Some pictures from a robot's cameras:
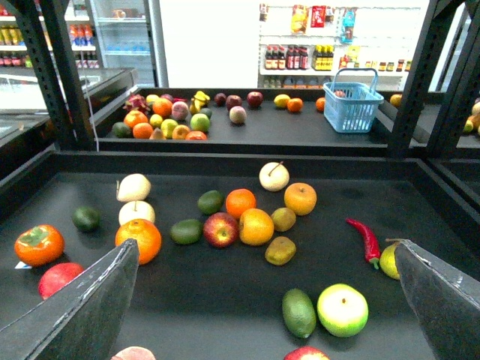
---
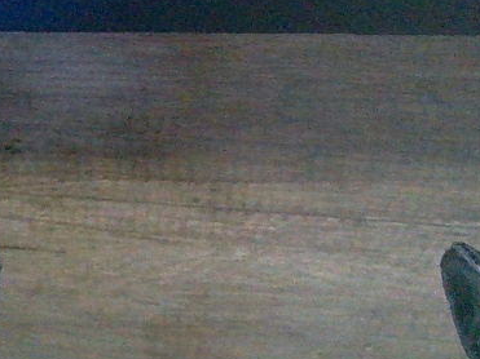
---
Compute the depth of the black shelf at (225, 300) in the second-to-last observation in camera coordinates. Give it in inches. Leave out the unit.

22.4

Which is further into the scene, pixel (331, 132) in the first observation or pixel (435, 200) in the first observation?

pixel (331, 132) in the first observation

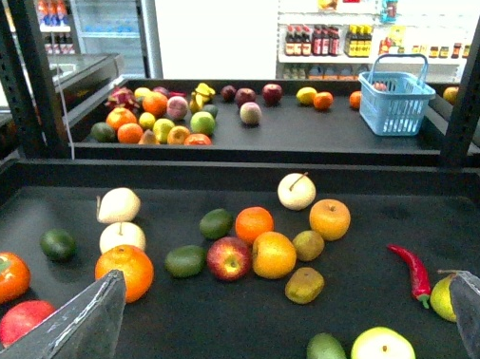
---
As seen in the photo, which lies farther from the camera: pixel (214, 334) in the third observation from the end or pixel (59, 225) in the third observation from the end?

pixel (59, 225) in the third observation from the end

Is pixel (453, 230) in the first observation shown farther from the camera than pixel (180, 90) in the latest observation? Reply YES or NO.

NO

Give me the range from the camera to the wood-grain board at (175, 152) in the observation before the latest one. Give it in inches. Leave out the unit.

9.8

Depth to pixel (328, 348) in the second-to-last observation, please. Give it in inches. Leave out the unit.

12.4

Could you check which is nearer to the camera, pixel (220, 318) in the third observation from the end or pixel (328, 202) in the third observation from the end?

pixel (220, 318) in the third observation from the end

